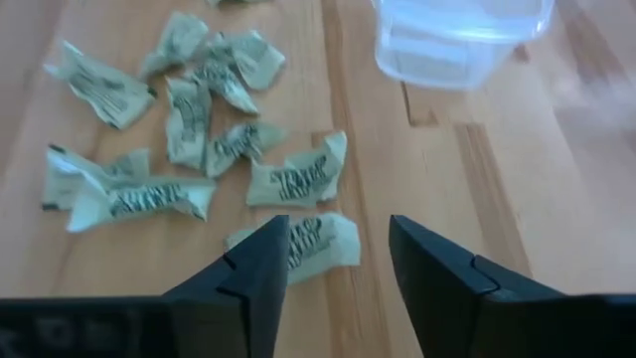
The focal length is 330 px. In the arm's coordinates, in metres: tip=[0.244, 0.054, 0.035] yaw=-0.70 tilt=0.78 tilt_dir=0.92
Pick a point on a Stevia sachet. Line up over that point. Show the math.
Stevia sachet: pixel (297, 242)
Where the gripper would land: (344, 252)
Error right in the image ≈ -0.021 m
Error up in the image ≈ 0.006 m
Image right, in the arm's axes = (cos(yaw), sin(yaw)) = (cos(-0.70), sin(-0.70)) = (0.765, -0.644)
Image up, in the arm's axes = (-sin(yaw), cos(yaw)) = (0.644, 0.765)
Move = error right · image right + error up · image up = -0.021 · (0.765, -0.644) + 0.006 · (0.644, 0.765) = (-0.012, 0.018) m
Goal = tip + move = (0.244, 0.054) + (-0.012, 0.018) = (0.232, 0.072) m
Length of the move = √((-0.012)² + 0.018²) = 0.022 m
Lined up before moving (within 0.02 m)? 0.022 ≥ 0.02, so no
